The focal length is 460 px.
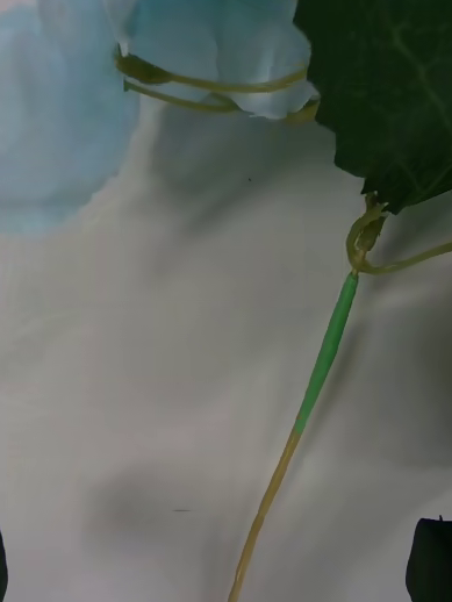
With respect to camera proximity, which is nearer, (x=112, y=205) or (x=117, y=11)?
(x=117, y=11)

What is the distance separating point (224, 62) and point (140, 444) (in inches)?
4.10

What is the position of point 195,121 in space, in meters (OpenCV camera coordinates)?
(-0.009, -0.050, 0.128)

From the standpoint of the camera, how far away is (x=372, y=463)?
0.136 m

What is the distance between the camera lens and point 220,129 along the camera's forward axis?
5.06 inches

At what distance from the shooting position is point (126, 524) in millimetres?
137

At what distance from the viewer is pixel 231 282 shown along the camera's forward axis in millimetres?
132

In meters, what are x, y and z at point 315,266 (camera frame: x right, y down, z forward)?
(0.025, -0.010, 0.132)

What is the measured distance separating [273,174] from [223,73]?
51 millimetres

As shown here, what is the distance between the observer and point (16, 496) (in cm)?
13.6

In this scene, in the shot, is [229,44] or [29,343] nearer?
[229,44]

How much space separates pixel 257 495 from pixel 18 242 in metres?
0.103

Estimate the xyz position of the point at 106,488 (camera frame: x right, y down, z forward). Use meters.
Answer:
(-0.036, 0.057, 0.136)

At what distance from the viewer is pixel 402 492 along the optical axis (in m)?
0.137

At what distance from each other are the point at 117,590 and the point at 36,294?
0.095m

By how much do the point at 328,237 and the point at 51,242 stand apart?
0.079m

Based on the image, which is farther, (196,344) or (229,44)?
(196,344)

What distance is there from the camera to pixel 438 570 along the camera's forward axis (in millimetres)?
90

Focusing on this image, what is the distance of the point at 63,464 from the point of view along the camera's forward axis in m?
0.135

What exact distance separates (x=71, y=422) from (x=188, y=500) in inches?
1.67

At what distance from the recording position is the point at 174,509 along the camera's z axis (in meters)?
0.136
